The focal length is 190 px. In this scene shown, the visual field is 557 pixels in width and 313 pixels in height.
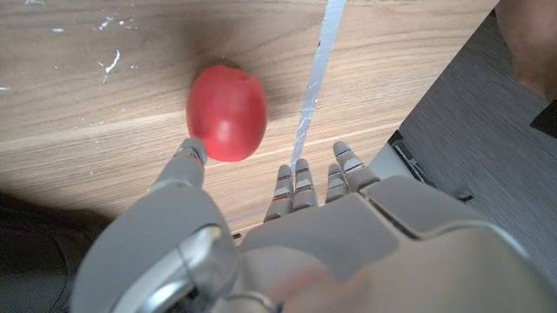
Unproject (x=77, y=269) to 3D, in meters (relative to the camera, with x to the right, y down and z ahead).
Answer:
(-0.228, 0.115, 0.224)

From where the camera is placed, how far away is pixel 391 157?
1816 mm

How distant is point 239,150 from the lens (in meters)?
0.166

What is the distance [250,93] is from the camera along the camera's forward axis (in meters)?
0.153

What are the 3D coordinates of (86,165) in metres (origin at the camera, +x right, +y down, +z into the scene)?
(-0.218, 0.004, 0.225)

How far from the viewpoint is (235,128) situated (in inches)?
5.97

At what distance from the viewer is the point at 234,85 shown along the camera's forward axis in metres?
0.148

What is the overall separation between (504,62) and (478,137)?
390 mm

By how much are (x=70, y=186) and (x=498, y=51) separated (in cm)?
172.2

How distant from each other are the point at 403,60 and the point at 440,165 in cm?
161.0

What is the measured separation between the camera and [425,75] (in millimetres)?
285

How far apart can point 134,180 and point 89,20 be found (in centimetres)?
19.1

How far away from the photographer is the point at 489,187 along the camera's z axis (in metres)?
1.192

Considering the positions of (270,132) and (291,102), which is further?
(270,132)

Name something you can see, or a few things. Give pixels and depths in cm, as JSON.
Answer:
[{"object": "red ball", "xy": [228, 113], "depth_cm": 14.7}]

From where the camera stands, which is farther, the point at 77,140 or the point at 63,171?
the point at 63,171

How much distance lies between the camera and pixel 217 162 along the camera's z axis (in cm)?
29.3

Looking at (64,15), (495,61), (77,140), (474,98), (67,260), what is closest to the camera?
(64,15)
